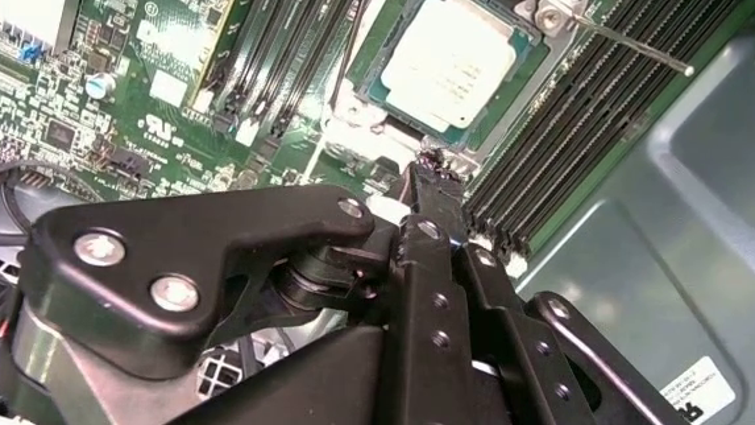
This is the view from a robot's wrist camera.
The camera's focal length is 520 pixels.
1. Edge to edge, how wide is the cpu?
roughly 43 mm
